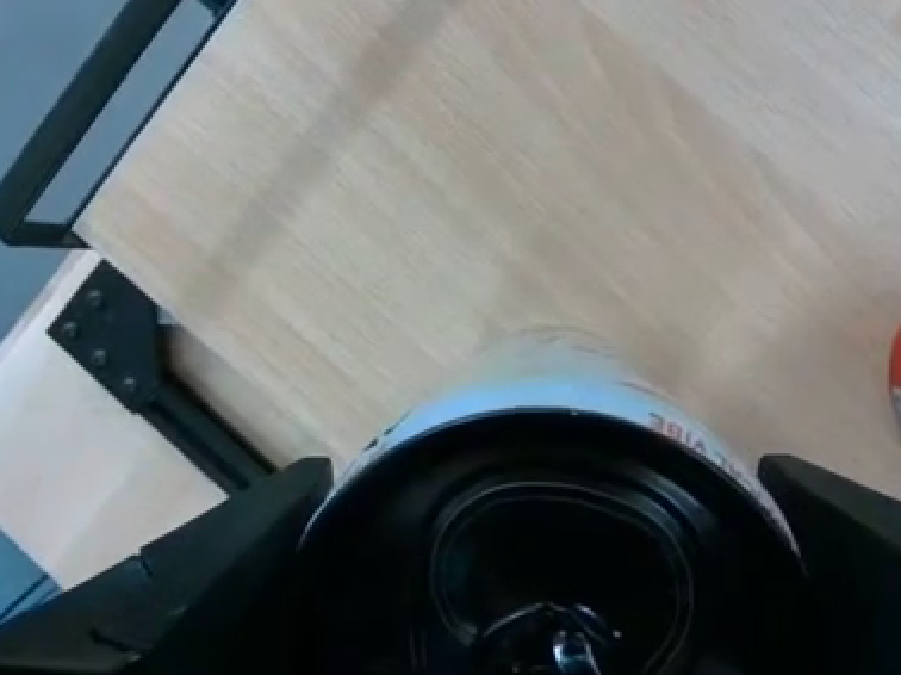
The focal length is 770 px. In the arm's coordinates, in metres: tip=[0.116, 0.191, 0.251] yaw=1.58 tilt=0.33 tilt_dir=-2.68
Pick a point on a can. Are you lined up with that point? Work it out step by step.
Can: pixel (558, 590)
Where the gripper would land: (552, 494)
Error right in the image ≈ 0.003 m
Error up in the image ≈ -0.004 m
Image right, in the arm's axes = (cos(yaw), sin(yaw)) = (cos(1.58), sin(1.58)) = (-0.009, 1.000)
Image up, in the arm's axes = (-sin(yaw), cos(yaw)) = (-1.000, -0.009)
Move = error right × image right + error up × image up = 0.003 × (-0.009, 1.000) + (-0.004) × (-1.000, -0.009) = (0.004, 0.003) m
Goal = tip + move = (0.116, 0.191) + (0.004, 0.003) = (0.120, 0.194) m
Length of the move = √(0.004² + 0.003²) = 0.005 m
Lined up (within 0.02 m)? 0.005 < 0.02, so yes
